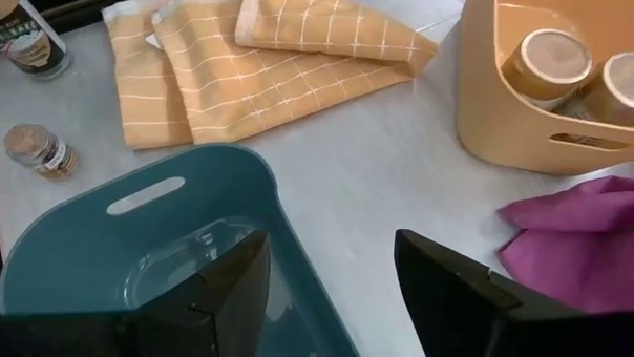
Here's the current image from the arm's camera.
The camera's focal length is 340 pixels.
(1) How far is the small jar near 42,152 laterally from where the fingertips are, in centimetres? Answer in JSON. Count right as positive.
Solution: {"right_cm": -26.2}
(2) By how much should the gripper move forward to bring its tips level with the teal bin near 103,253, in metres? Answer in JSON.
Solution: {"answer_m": 0.146}
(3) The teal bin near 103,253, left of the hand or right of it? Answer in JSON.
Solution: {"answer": "left"}
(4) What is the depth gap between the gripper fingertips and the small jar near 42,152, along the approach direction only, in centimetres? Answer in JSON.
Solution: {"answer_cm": 21.6}
